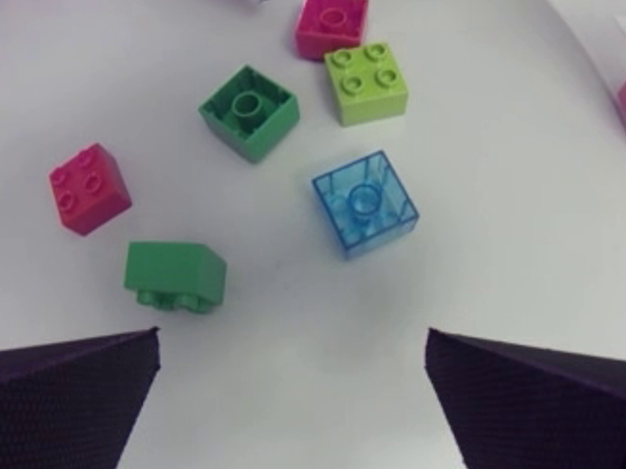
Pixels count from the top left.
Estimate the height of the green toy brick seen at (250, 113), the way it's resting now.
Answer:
0.9 inches
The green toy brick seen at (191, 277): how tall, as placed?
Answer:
1.2 inches
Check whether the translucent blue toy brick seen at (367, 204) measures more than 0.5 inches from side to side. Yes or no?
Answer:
yes
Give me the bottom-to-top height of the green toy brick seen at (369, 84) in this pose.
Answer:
0.9 inches
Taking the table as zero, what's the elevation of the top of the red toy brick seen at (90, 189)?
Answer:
0.9 inches
